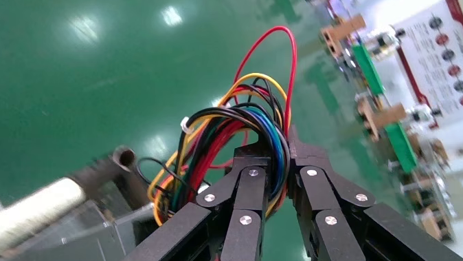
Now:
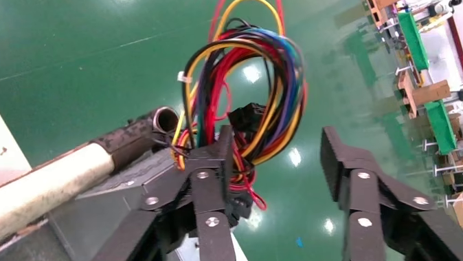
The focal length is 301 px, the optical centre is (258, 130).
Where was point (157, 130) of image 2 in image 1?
[120, 167]
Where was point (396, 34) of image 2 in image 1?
[352, 64]
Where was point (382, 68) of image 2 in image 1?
[342, 95]
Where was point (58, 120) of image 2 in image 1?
[21, 165]
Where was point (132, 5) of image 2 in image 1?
[96, 50]
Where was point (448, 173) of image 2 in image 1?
[413, 191]
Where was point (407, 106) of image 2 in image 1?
[369, 129]
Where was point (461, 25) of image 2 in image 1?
[408, 53]
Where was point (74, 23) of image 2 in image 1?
[38, 70]
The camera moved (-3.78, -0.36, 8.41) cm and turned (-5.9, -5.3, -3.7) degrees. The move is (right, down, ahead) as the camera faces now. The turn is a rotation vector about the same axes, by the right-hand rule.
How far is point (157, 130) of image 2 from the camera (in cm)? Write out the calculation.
Same point in image 1: (120, 167)
Lens distortion: small
With the camera's turn undone = (120, 167) rotated by (5.9, 5.3, 3.7) degrees = (152, 127)
Disparity in x = 152 - 157 = -5 px, too small to triangulate
Estimated depth ≈ 26.8 cm
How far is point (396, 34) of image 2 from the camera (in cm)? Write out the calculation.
Same point in image 1: (352, 64)
Lens distortion: small
With the camera's turn undone = (352, 64) rotated by (5.9, 5.3, 3.7) degrees = (392, 35)
Disparity in x = 392 - 396 = -4 px, too small to triangulate
Estimated depth ≈ 527.3 cm
